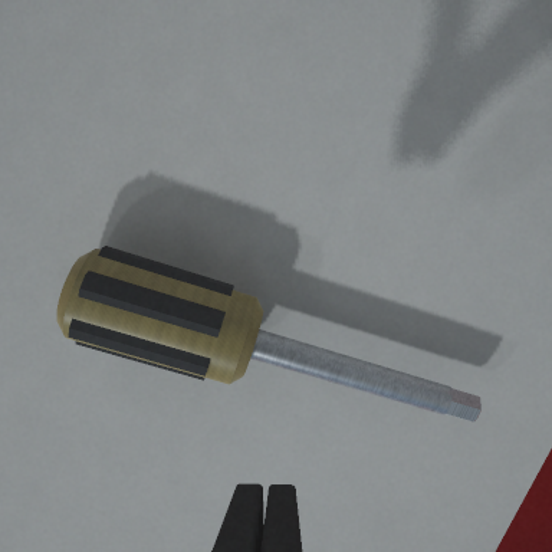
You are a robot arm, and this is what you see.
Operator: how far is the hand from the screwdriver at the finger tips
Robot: I'd put it at 5.0 cm.
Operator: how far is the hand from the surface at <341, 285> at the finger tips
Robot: I'd put it at 7.6 cm.
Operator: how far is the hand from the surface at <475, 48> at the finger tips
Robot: I'd put it at 12.5 cm.
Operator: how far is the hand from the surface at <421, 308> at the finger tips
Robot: I'd put it at 8.4 cm.
